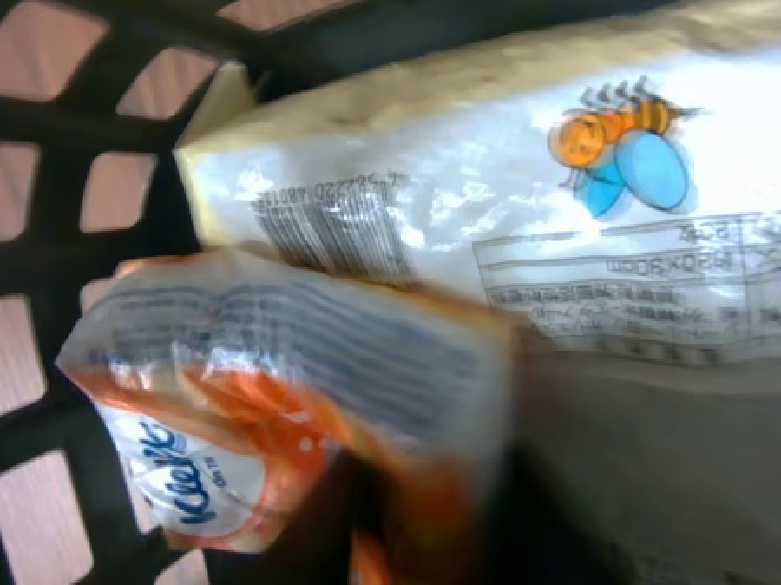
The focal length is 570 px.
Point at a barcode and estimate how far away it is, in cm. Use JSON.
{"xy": [327, 228], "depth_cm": 8.5}
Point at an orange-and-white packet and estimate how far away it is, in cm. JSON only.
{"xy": [269, 396], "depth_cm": 8.4}
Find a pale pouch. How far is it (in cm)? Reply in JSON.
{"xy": [677, 256], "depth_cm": 6.7}
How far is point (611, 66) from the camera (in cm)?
6.8
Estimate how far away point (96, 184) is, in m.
0.105
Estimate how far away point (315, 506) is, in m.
0.070
